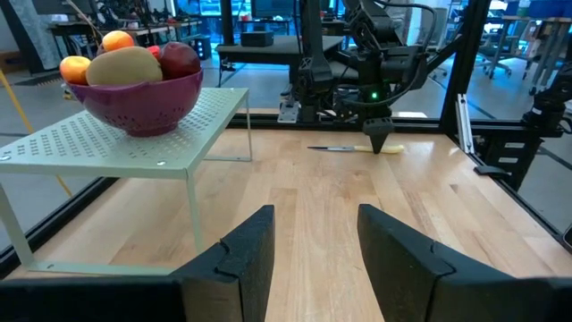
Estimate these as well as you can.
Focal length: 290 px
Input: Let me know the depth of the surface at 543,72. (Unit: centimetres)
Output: 386.5 centimetres
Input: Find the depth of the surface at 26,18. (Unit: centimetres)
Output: 396.3 centimetres
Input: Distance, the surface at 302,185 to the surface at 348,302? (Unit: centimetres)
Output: 25.0 centimetres
